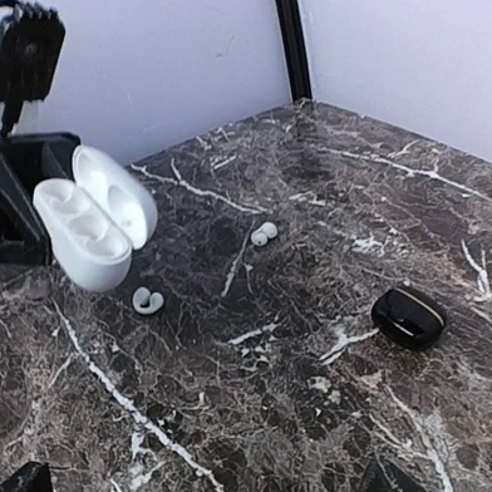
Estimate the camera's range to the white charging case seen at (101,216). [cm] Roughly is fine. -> around 18 centimeters
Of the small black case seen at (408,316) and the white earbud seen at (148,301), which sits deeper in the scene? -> the white earbud
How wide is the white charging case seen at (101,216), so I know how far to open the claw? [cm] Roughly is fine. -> around 5 centimeters
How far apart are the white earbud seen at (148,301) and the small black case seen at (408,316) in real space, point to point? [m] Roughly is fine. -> around 0.22 meters
